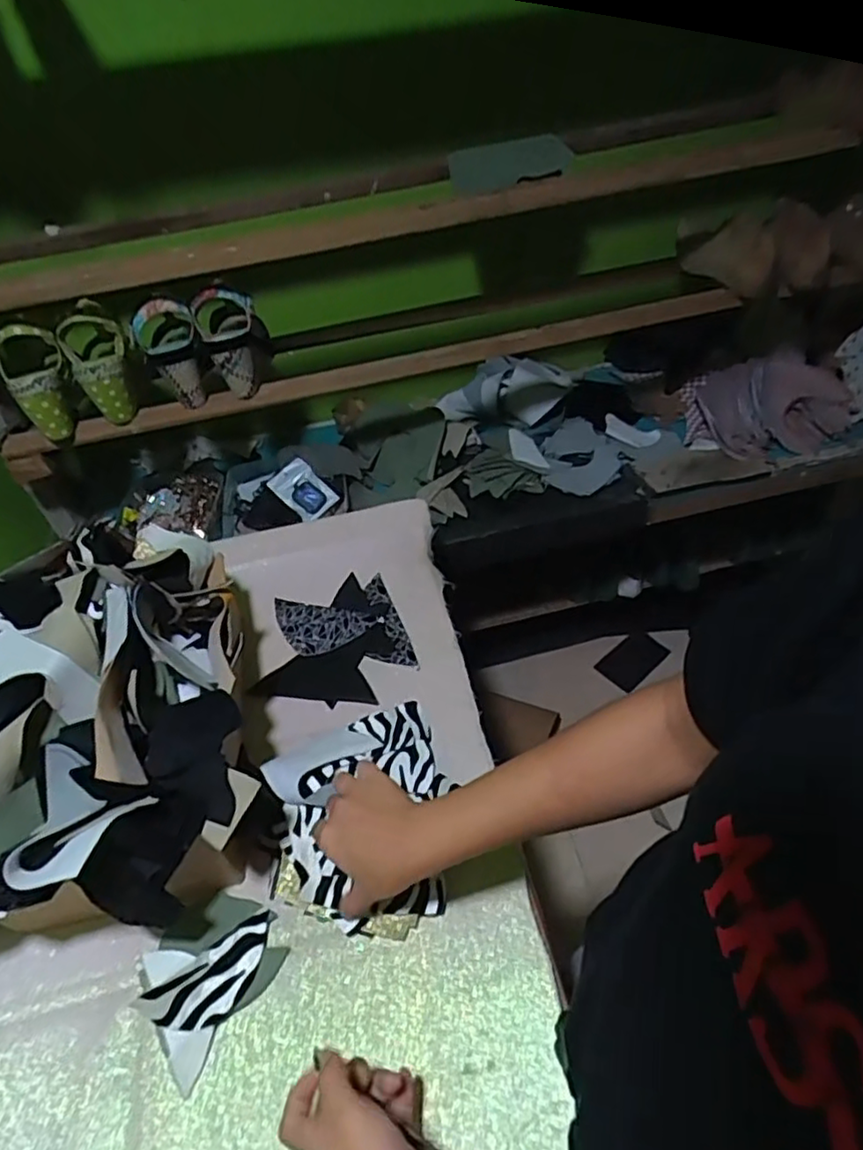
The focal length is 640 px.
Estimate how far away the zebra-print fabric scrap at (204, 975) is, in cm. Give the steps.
Edge pixels: (147, 1017), (273, 917)
Real size across the view ≈ 12.7 cm
Size in pixels = √((273 − 147)² + (1017 − 917)²) = 161 px
Depth = focal length × real size / size in pixels = 640 × 12.7 / 161 = 50.5 cm
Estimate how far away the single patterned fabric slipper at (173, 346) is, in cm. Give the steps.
Edge pixels: (154, 298), (191, 409)
Real size across the view ≈ 15.6 cm
Size in pixels = √((191 − 154)² + (409 − 298)²) = 117 px
Depth = focal length × real size / size in pixels = 640 × 15.6 / 117 = 85.3 cm
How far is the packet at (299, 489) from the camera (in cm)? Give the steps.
Edge pixels: (281, 469), (326, 514)
Real size across the view ≈ 10.2 cm
Size in pixels = √((326 − 281)² + (514 − 469)²) = 64 px
Depth = focal length × real size / size in pixels = 640 × 10.2 / 64 = 102.0 cm
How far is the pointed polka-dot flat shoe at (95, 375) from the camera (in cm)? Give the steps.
Edge pixels: (76, 312), (127, 424)
Real size across the view ≈ 16.2 cm
Size in pixels = √((127 − 76)² + (424 − 312)²) = 123 px
Depth = focal length × real size / size in pixels = 640 × 16.2 / 123 = 84.3 cm
